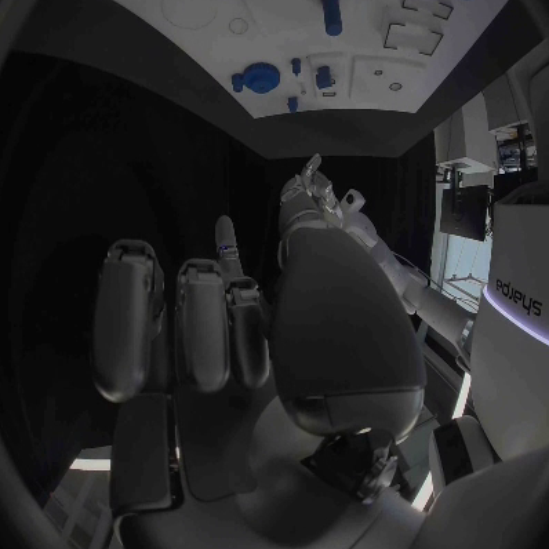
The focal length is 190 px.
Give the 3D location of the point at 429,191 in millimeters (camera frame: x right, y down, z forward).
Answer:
(1208, -485, 1083)

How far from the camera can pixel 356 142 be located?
20.42 inches

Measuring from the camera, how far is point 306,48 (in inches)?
6.96

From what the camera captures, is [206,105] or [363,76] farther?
[206,105]

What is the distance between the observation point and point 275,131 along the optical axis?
0.489m

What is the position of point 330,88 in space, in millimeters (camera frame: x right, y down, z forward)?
(102, -259, 253)

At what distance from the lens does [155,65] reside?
172 millimetres

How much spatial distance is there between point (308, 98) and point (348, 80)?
0.097 m

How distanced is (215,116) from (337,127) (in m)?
0.328

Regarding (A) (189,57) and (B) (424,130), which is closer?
(A) (189,57)

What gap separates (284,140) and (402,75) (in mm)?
426

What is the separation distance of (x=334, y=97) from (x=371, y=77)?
3.50 inches

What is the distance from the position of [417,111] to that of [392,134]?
0.154m

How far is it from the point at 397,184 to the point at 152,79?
144.8 cm

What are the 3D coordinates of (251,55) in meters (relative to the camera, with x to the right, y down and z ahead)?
(-0.031, -0.250, 0.190)

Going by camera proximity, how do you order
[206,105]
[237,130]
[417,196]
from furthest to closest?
[417,196] → [237,130] → [206,105]

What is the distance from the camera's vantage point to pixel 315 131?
47.6 cm

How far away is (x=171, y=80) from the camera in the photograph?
8.59 inches

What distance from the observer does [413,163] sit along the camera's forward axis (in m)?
1.038

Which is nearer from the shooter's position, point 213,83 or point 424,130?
point 213,83

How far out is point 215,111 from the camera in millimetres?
349

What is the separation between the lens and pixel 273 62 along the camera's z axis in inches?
8.16

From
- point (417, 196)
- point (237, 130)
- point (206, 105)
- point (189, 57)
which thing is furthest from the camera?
point (417, 196)
